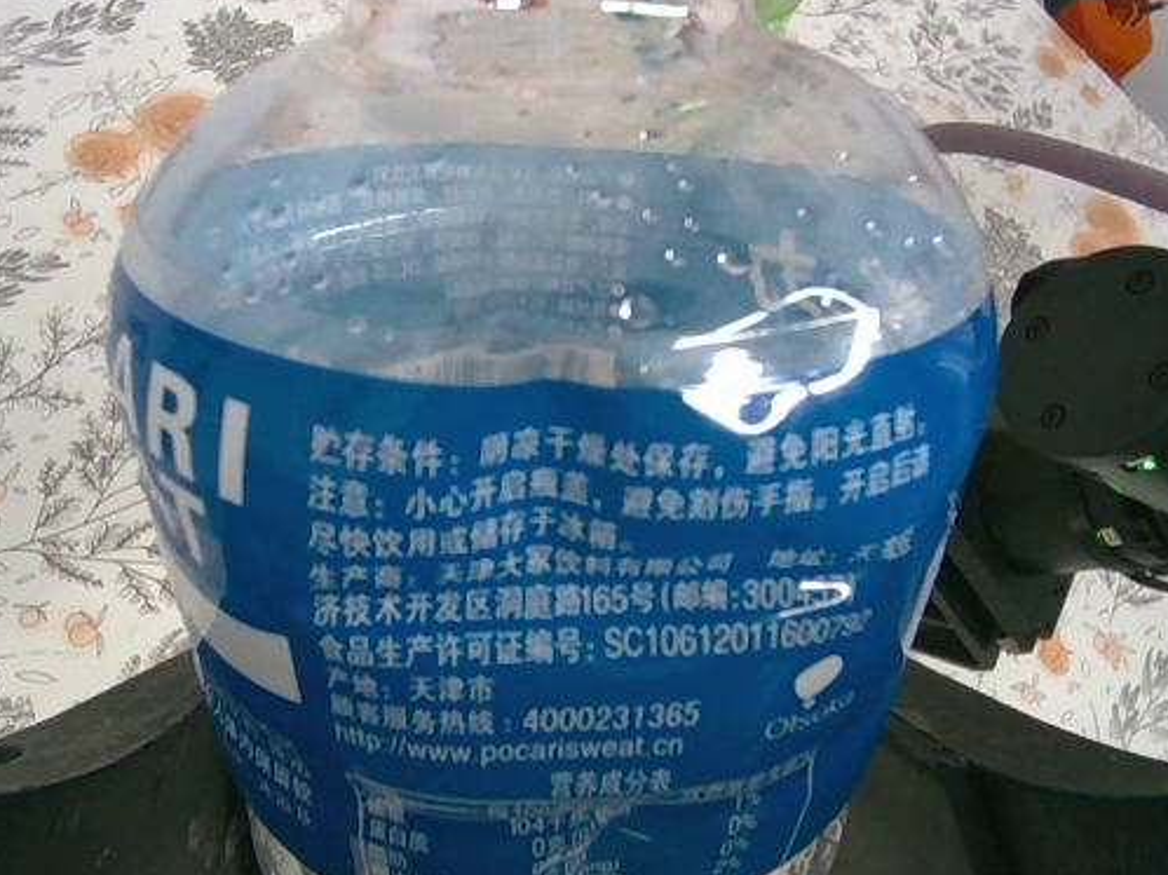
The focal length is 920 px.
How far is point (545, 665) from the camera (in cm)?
6.0
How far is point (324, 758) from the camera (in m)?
0.07
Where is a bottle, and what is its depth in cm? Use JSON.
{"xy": [554, 317], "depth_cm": 5.8}
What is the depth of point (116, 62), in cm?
45.6
